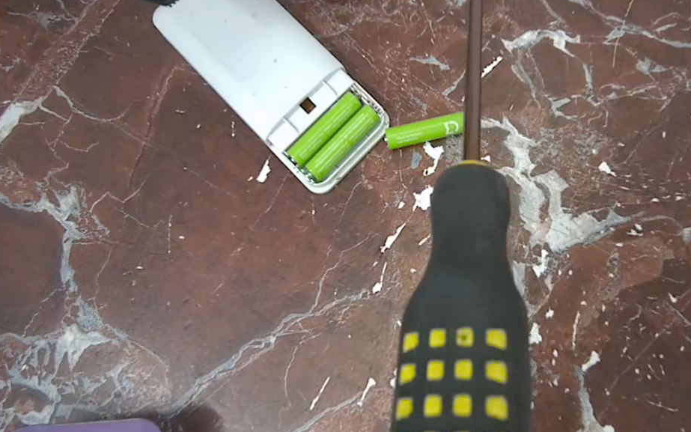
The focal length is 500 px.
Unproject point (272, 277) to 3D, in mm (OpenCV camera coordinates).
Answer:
(-33, 27, 261)

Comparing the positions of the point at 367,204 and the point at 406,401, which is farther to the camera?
the point at 367,204

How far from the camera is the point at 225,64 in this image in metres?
0.272

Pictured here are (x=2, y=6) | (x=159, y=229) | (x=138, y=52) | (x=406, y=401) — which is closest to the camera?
(x=406, y=401)

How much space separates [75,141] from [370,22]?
0.165 m

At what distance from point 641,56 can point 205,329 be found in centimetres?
25.9

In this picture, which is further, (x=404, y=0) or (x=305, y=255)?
(x=404, y=0)

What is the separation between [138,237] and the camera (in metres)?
0.280

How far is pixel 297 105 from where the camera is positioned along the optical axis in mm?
261

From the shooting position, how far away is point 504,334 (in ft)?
0.250

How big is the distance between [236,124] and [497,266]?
22.3 cm

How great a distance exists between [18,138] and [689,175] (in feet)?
1.149

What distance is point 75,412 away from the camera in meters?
0.266

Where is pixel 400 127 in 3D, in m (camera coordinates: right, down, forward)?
(0.029, -0.042, 0.257)

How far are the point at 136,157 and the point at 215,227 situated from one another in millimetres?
57

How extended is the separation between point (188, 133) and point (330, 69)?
0.083m

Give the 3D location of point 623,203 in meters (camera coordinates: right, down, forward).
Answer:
(0.139, -0.006, 0.232)

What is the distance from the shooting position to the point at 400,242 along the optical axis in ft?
0.826

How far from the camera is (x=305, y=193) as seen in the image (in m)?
0.267

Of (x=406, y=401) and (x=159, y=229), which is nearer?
(x=406, y=401)

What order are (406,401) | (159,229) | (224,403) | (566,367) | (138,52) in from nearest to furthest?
(406,401), (566,367), (224,403), (159,229), (138,52)

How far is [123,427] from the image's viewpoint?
238 millimetres

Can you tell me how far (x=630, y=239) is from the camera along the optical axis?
22.8cm
